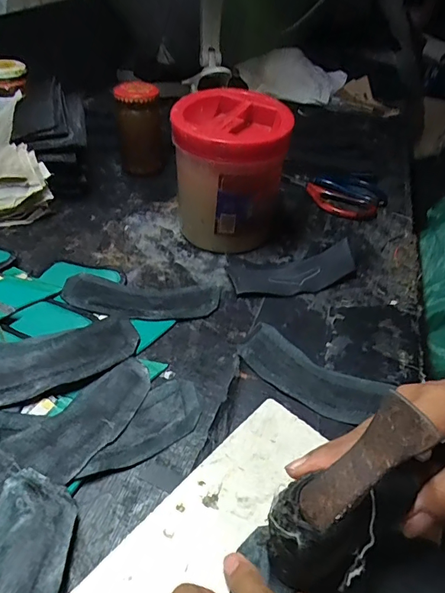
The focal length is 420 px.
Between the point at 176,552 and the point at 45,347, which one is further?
the point at 45,347

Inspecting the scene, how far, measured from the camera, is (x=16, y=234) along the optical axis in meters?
0.484

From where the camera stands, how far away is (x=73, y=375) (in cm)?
32.0

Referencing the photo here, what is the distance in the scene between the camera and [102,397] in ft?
1.046

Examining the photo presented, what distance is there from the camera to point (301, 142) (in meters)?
0.722

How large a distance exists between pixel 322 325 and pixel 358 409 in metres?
0.095

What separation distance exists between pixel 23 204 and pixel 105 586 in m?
0.407

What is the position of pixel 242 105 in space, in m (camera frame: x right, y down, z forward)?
(0.022, -0.202, 0.449)

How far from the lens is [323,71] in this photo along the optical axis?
0.884 meters

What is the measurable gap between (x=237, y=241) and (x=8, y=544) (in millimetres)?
335

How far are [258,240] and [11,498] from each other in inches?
13.32

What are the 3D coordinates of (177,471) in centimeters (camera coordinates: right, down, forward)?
(-3.1, 12.0, 29.0)

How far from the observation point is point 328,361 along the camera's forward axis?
0.369 meters

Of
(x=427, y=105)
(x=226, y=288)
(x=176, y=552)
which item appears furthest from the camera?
(x=427, y=105)

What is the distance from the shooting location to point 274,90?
0.825 metres

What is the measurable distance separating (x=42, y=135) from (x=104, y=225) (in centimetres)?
11.9

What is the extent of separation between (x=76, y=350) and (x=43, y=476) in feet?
0.328

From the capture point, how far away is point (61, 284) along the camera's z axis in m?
0.411

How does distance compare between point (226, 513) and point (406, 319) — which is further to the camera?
point (406, 319)

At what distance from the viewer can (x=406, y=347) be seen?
1.268ft

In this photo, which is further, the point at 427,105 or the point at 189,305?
the point at 427,105

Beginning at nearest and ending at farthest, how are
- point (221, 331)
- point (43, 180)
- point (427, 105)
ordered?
point (221, 331) → point (43, 180) → point (427, 105)

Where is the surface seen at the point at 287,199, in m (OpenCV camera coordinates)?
(0.090, -0.135, 0.590)
